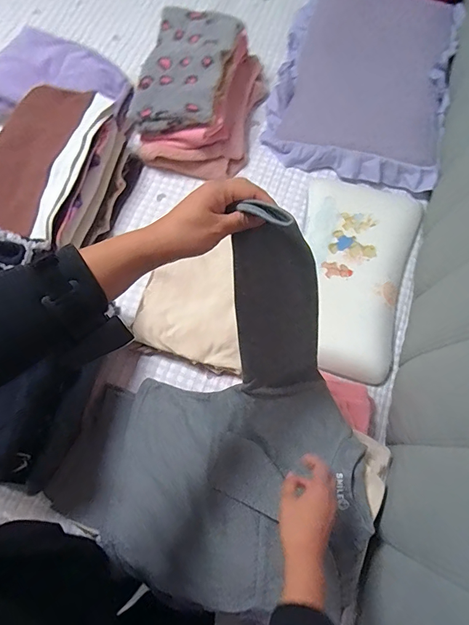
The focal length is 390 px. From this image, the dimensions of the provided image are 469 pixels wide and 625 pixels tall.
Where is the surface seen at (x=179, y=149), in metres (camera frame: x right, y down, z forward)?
(-0.135, -0.404, 0.992)

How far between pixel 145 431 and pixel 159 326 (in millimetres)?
213

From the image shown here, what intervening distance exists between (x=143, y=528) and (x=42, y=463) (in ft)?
0.725

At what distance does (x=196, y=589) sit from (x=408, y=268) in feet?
2.574

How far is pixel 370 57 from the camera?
1139 millimetres

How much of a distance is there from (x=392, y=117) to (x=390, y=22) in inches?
14.24

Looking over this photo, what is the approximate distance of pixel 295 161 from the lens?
1.026 m

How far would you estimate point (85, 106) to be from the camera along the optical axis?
91.5cm

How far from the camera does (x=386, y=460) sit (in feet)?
2.166

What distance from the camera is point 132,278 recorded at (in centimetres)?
39.9

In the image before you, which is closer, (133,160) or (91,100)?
(91,100)

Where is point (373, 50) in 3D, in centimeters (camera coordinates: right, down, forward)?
(40.8, -76.4, 114.2)

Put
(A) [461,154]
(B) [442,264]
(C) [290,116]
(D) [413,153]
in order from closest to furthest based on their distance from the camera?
(B) [442,264] → (A) [461,154] → (D) [413,153] → (C) [290,116]

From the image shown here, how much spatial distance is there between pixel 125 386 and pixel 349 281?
1.759 feet

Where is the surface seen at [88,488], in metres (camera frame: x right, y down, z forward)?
(-0.273, 0.332, 0.737)

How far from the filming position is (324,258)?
0.876m

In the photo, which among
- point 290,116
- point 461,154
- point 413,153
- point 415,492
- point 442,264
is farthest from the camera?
point 290,116

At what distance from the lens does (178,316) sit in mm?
840

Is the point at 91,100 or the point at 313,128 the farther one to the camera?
the point at 313,128

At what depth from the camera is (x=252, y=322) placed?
547mm

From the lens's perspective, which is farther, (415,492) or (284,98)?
(284,98)

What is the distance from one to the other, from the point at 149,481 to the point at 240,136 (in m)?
0.871

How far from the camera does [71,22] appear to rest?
51.20 inches
